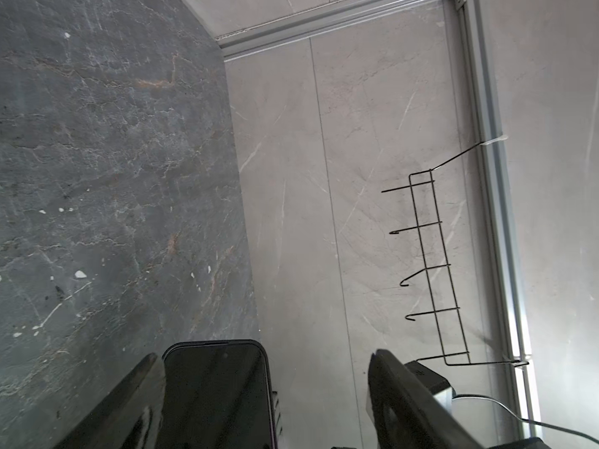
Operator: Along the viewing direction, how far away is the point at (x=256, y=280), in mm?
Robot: 648
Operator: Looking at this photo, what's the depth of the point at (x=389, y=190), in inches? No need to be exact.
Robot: 23
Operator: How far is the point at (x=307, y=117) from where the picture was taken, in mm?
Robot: 604
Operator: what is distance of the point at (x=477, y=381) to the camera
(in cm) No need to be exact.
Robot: 60
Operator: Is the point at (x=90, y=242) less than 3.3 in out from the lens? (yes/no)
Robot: no
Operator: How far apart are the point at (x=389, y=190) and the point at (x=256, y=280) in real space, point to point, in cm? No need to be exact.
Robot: 34
